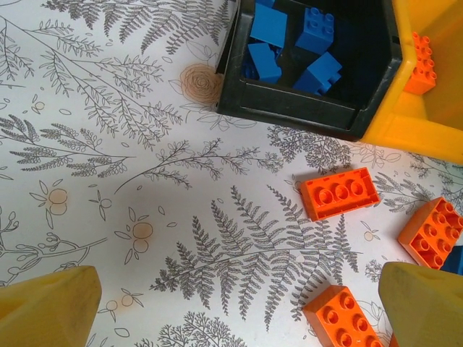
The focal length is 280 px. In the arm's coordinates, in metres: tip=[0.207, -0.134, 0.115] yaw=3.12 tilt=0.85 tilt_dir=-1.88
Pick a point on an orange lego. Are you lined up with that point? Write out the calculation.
Orange lego: pixel (335, 194)
Where the gripper would land if it went straight down: (190, 277)
Offset right in the image ≈ 0.111 m
Offset up in the image ≈ 0.060 m
Image right, in the arm's axes = (cos(yaw), sin(yaw)) = (cos(3.12), sin(3.12)) = (-1.000, 0.022)
Image up, in the arm's axes = (-sin(yaw), cos(yaw)) = (-0.022, -1.000)
Move = offset right × image right + offset up × image up = 0.111 × (-1.000, 0.022) + 0.060 × (-0.022, -1.000) = (-0.112, -0.058) m
New position = tip + move = (0.207, -0.134) + (-0.112, -0.058) = (0.095, -0.192) m
Length of the move = √((-0.112)² + (-0.058)²) = 0.126 m
Lined up (within 0.02 m)? 0.126 ≥ 0.02, so no
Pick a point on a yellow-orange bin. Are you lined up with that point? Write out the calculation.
Yellow-orange bin: pixel (422, 124)
Where the gripper would land if it went straight down: (190, 277)
Offset right in the image ≈ 0.179 m
Offset up in the image ≈ 0.115 m
Image right, in the arm's axes = (cos(yaw), sin(yaw)) = (cos(3.12), sin(3.12)) = (-1.000, 0.022)
Image up, in the arm's axes = (-sin(yaw), cos(yaw)) = (-0.022, -1.000)
Move = offset right × image right + offset up × image up = 0.179 × (-1.000, 0.022) + 0.115 × (-0.022, -1.000) = (-0.182, -0.111) m
New position = tip + move = (0.207, -0.134) + (-0.182, -0.111) = (0.025, -0.245) m
Length of the move = √((-0.182)² + (-0.111)²) = 0.213 m
Lined up (within 0.02 m)? 0.213 ≥ 0.02, so no
